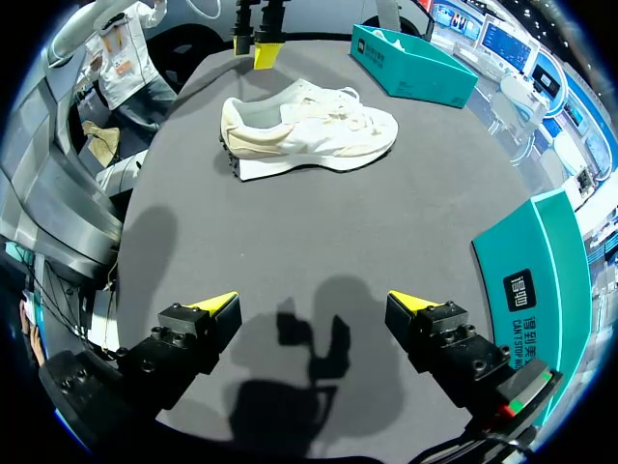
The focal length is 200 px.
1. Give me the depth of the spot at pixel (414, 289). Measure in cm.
about 23.8 centimetres
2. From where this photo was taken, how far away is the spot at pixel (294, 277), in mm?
about 244 millimetres
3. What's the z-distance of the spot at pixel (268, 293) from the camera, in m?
about 0.235 metres
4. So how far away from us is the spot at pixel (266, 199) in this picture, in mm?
about 291 millimetres
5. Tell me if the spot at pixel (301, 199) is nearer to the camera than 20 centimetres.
no
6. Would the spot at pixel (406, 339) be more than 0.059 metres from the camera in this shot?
yes
